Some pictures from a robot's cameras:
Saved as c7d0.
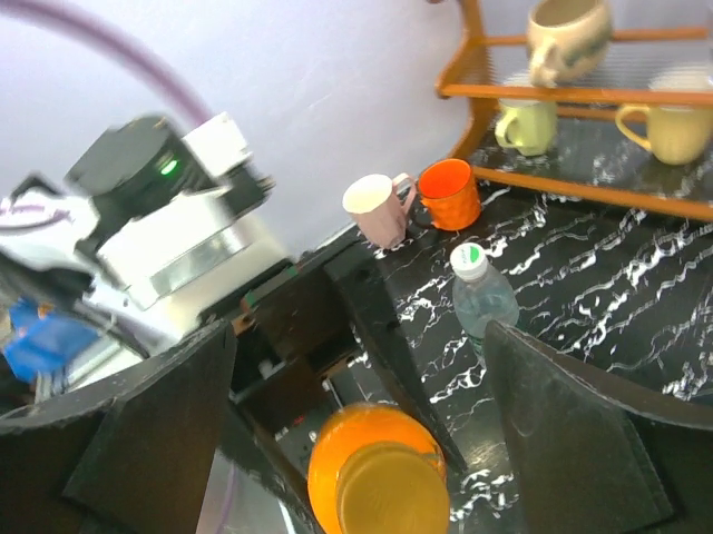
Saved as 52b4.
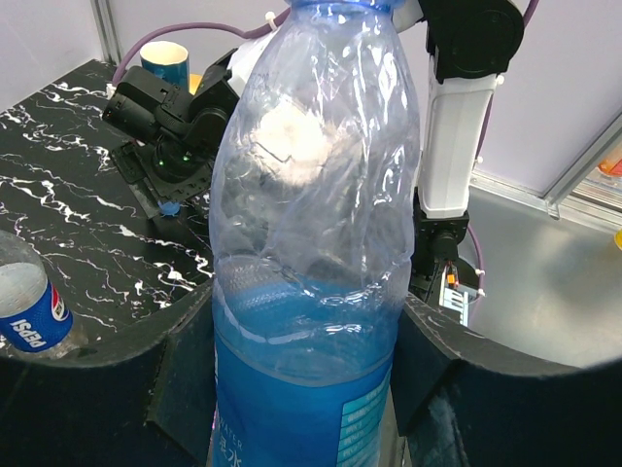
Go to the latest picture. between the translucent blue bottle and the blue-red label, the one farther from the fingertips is the blue-red label.
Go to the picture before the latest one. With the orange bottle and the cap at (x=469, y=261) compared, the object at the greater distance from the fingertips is the cap.
